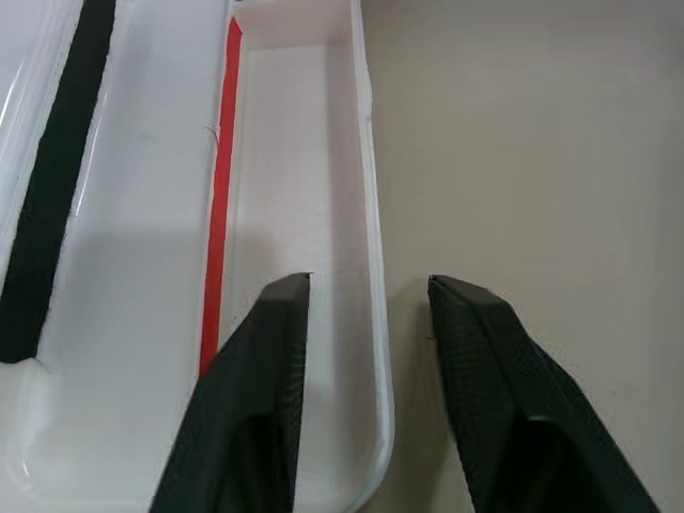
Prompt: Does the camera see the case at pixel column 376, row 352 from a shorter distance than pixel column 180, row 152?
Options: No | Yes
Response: Yes

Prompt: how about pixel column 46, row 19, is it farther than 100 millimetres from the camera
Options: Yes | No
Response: Yes

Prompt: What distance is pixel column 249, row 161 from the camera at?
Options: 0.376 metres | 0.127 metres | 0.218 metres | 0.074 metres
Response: 0.127 metres

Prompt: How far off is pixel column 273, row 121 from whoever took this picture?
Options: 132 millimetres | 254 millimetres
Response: 132 millimetres

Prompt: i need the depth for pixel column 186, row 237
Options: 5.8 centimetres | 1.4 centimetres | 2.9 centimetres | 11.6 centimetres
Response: 11.6 centimetres

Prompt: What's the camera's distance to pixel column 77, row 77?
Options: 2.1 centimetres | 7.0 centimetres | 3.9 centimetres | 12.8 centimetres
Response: 12.8 centimetres

